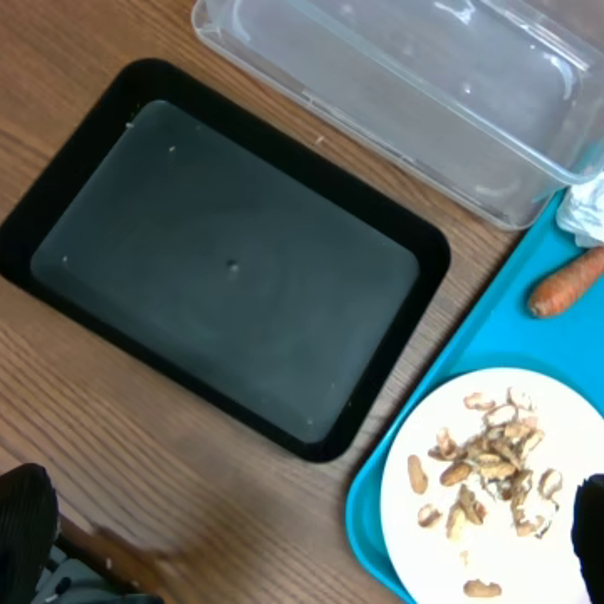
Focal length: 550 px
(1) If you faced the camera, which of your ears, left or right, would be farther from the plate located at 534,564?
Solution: right
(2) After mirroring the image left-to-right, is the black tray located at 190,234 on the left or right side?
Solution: right
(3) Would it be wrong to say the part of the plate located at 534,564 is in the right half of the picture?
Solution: no
